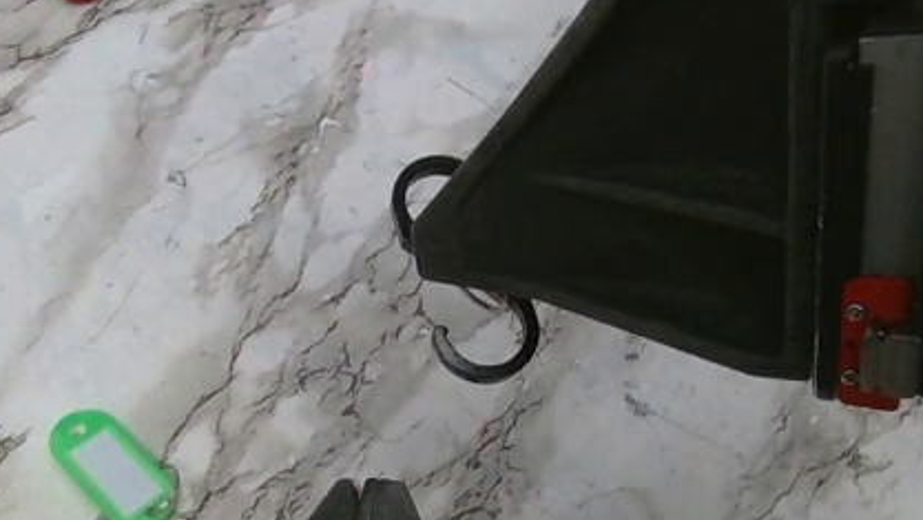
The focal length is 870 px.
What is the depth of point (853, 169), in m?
0.10
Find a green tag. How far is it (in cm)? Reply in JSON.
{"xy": [116, 470], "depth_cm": 27.1}
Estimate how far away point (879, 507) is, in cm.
27.5
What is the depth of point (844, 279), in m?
0.11
